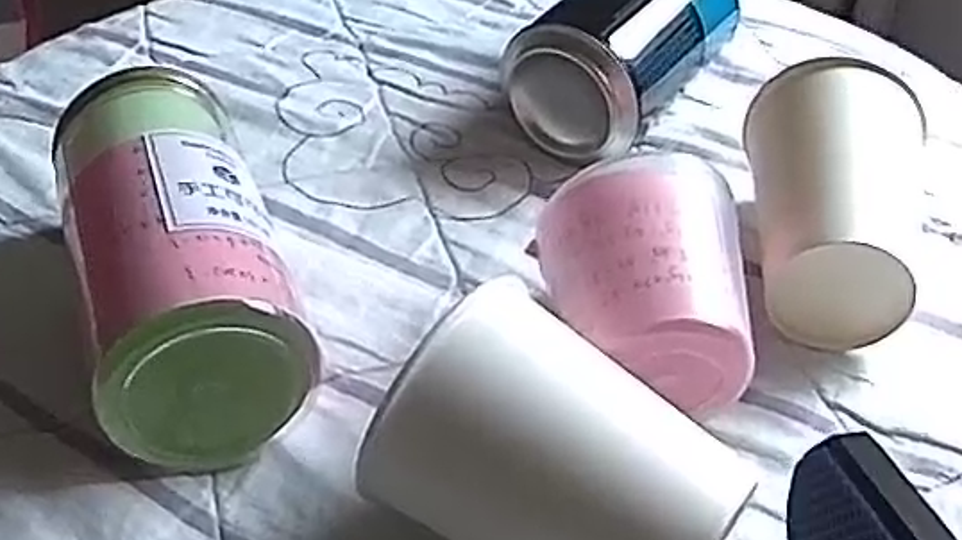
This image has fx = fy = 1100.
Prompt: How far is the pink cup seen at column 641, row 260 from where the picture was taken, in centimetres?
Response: 31.4

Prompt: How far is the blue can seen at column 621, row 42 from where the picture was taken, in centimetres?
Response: 41.6

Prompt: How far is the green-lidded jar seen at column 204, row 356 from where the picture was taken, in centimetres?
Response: 29.5

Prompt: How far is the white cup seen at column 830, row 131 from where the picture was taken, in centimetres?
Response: 35.3

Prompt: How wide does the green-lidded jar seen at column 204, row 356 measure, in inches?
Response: 2.3

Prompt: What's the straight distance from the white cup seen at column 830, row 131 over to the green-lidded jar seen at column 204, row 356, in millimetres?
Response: 224

